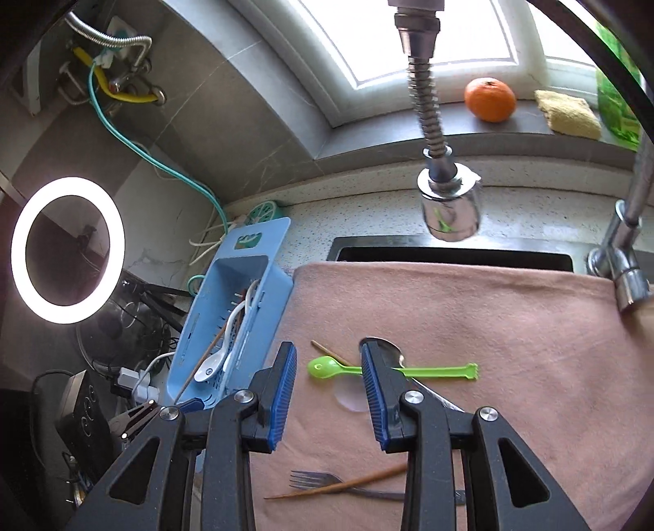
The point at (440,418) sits 6.5 centimetres from the camera.
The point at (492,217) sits 28.0 centimetres from the camera.
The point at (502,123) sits 22.7 centimetres from the camera.
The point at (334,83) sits 35.0 centimetres from the camera.
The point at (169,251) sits 53.5 centimetres from the camera.
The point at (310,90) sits 37.0 centimetres from the camera.
